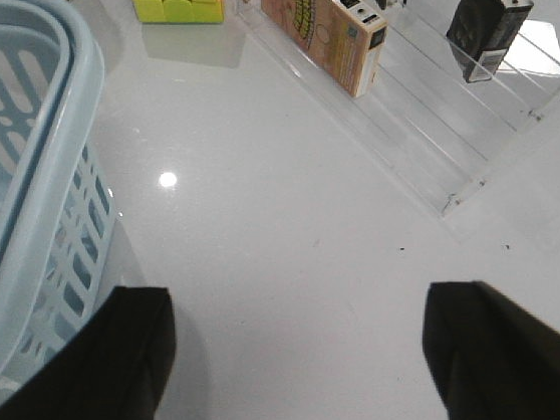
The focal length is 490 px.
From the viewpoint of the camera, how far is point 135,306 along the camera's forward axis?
0.344 feet

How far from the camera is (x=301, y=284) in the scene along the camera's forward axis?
0.390 meters

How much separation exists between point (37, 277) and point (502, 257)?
343 millimetres

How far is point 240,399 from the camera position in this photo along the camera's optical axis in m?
0.353

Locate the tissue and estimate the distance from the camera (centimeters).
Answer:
[487, 19], 34.9 centimeters

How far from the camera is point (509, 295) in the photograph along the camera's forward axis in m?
0.390

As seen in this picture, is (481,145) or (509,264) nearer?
(509,264)

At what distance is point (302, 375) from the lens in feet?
1.180

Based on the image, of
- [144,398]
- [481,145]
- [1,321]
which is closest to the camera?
[144,398]

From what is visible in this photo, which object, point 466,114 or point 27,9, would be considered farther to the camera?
point 466,114

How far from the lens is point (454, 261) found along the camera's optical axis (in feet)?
1.321

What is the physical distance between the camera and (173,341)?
112mm

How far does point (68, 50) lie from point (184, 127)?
0.683 feet

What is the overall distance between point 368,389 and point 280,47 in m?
0.338

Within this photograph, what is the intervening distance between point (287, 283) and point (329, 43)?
0.745 ft

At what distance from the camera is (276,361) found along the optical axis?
1.195ft

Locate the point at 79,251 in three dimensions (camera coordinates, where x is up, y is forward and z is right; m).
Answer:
(-0.026, 0.321, -0.128)

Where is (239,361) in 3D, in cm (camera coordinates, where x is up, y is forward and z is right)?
(-10.9, 36.4, -2.9)
